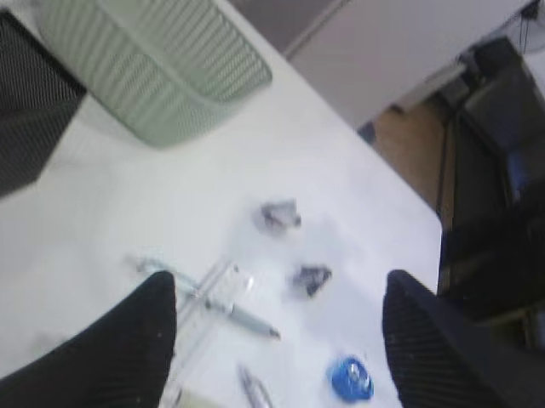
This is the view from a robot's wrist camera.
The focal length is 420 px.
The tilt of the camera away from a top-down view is 53 deg.
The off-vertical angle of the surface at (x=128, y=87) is 9 deg.
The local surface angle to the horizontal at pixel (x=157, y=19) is 78 deg.
